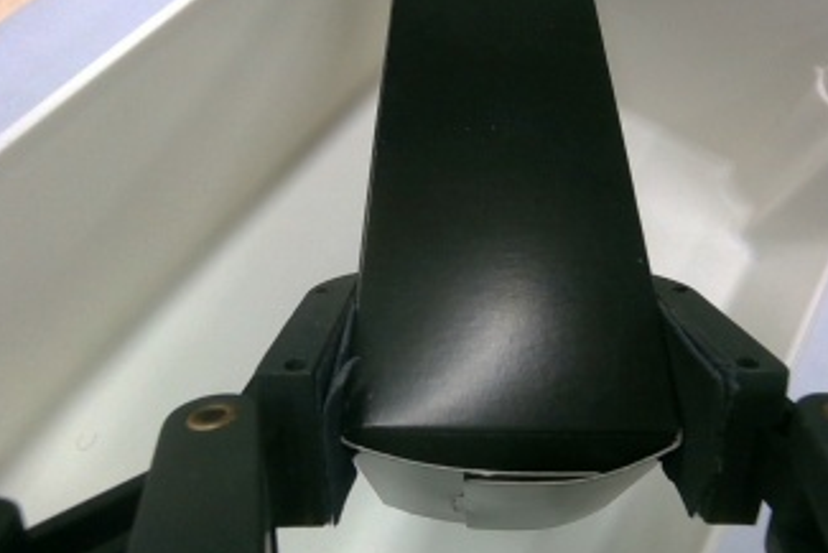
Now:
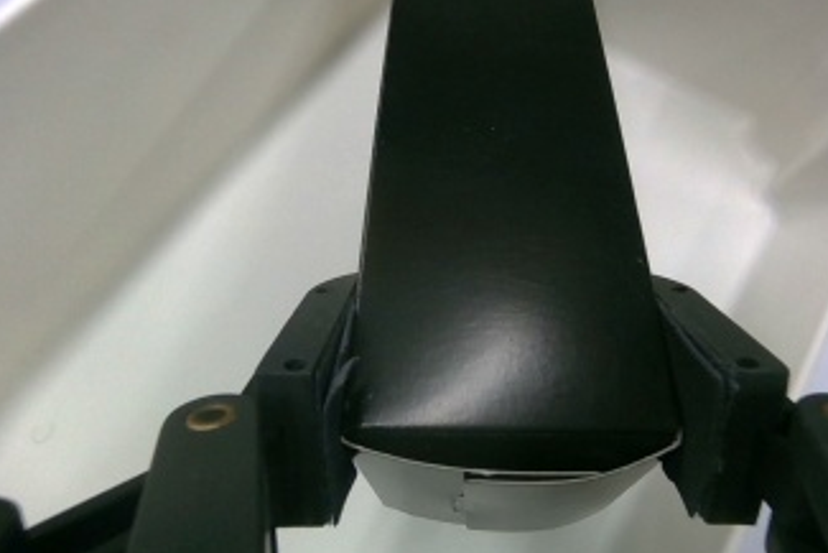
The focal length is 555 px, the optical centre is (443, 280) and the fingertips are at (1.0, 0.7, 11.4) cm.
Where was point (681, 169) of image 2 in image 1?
[668, 208]
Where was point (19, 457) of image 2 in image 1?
[64, 463]
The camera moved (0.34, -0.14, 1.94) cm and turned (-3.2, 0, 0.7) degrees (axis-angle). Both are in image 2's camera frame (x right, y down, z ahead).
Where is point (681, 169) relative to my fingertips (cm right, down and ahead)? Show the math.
In image 1: (668, 208)
Lens distortion: small
With the camera's turn undone = (668, 208) rotated by (3.2, 0, -0.7) degrees = (669, 173)
Parallax in x = 669 - 681 = -12 px
Pixels from centre = 669 - 443 = 226 px
Depth = (focal length * move right - pixels from centre * move ahead) / parallax = (555 * 0.34 - 226 * 1.94) / (-12) = (188.7 - 438.44) / (-12) = -249.74 / (-12) = 20.8 cm
Right of the camera = (x - centre x) * depth / focal length = (681 - 443) * 20.8 / 555 = 8.9 cm
Down from the camera = (y - centre y) * depth / focal length = (169 - 280) * 20.8 / 555 = -4.2 cm
Offset = (right, down, depth) - fingertips = (8.9, -4.2, 20.8) - (1.0, 0.7, 11.4) = (7.9, -4.9, 9.4) cm
Would closing now pinch that exact spot? no
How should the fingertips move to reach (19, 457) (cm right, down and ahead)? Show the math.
In image 1: (64, 463)
Lens distortion: small
With the camera's turn undone = (64, 463) rotated by (3.2, 0, -0.7) degrees = (72, 434)
Parallax in x = 72 - 19 = 53 px
Pixels from centre = 72 - 443 = -371 px
Depth = (focal length * move right - pixels from centre * move ahead) / parallax = (555 * 0.34 - (-371) * 1.94) / 53 = (188.7 - (-719.74)) / 53 = 908.44 / 53 = 17.1 cm
Right of the camera: about -13.2 cm
Down from the camera: about 5.5 cm
Offset = (right, down, depth) - fingertips = (-13.2, 5.5, 17.1) - (1.0, 0.7, 11.4) = (-14.2, 4.8, 5.7) cm
Would closing now pinch that exact spot? no
